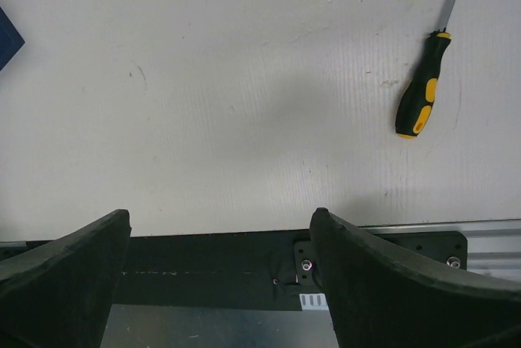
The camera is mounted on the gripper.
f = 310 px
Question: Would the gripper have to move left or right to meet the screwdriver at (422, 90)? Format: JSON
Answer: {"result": "right"}

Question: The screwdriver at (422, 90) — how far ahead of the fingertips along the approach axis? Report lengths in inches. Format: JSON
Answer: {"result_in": 7}

